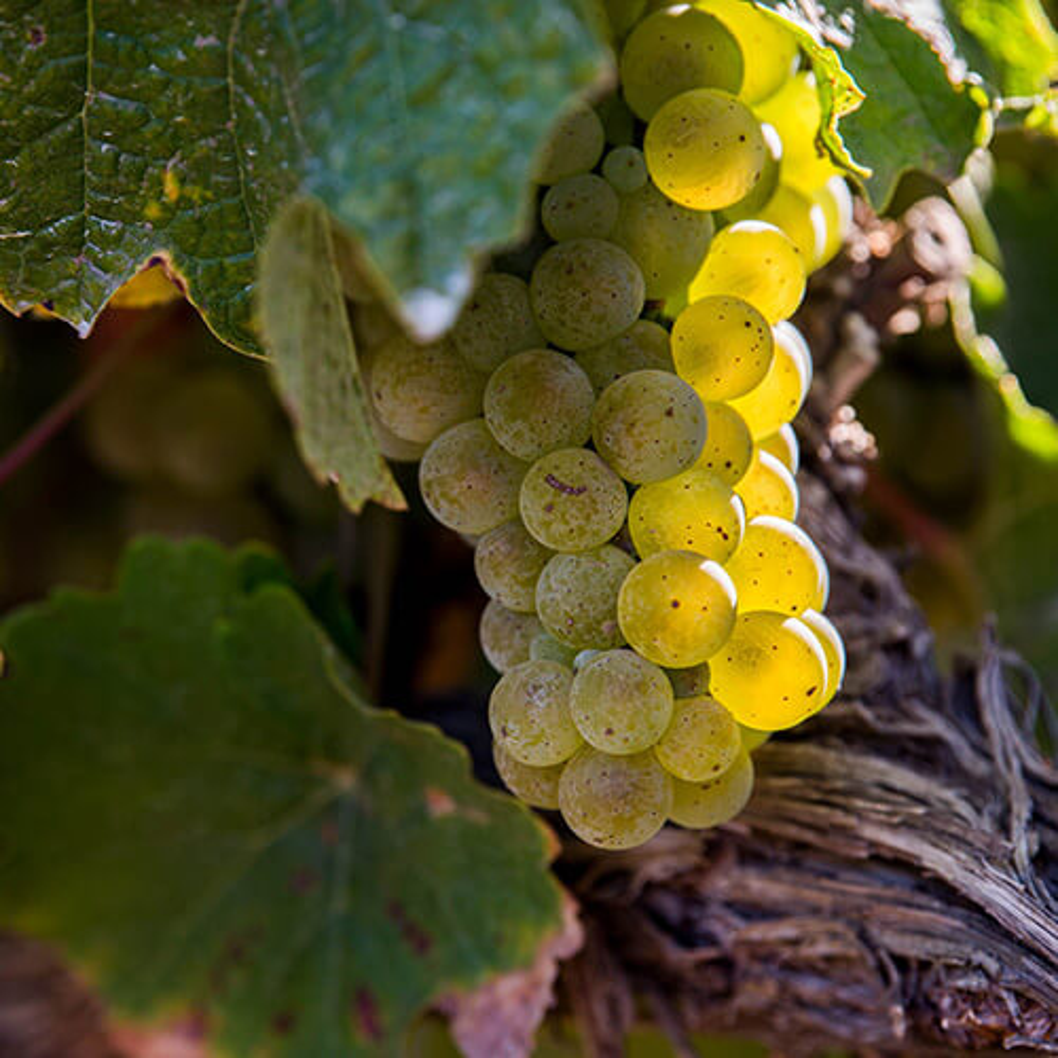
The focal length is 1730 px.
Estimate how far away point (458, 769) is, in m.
0.209
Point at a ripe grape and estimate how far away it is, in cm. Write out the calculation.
Location: (705, 149)
Opposite edges: (665, 104), (743, 197)
Size in the image = sqrt((743 - 665)^2 + (197 - 104)^2) = 121 px
Real size ≈ 1.5 cm
Distance from the camera = focal length * real size / size in the image = 1730 * 1.5 / 121 = 21.4 cm
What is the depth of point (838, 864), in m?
0.230
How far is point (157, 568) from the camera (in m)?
0.221
